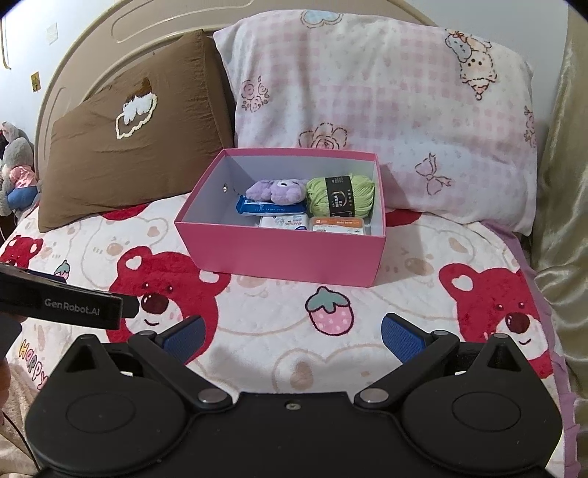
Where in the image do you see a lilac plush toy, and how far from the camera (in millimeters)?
(276, 191), 432 millimeters

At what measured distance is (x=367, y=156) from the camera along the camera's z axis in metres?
0.43

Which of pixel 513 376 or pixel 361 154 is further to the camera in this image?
pixel 361 154

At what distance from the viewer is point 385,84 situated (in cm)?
38.8

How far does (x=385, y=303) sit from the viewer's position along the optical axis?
365mm

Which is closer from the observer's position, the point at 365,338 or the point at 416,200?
the point at 365,338

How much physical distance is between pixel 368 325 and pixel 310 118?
0.37 m

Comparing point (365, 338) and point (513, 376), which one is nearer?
point (513, 376)

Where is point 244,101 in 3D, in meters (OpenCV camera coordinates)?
(-0.094, -0.303, 0.475)

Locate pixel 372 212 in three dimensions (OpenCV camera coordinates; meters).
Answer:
(0.137, -0.072, 0.454)

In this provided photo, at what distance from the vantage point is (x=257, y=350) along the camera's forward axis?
0.34m

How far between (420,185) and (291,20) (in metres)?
0.38

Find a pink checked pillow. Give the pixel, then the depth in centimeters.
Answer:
[385, 111], 41.5 centimeters

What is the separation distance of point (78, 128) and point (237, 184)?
1.720ft

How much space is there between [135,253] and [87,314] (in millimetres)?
386

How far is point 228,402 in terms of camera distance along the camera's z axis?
5.5 cm

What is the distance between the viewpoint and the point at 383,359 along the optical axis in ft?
1.01

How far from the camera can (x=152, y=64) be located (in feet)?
1.44

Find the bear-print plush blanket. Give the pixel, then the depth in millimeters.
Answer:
(404, 294), 370 millimeters

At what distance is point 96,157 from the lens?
1.670 ft

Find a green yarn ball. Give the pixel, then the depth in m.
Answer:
(340, 196), 0.433 m
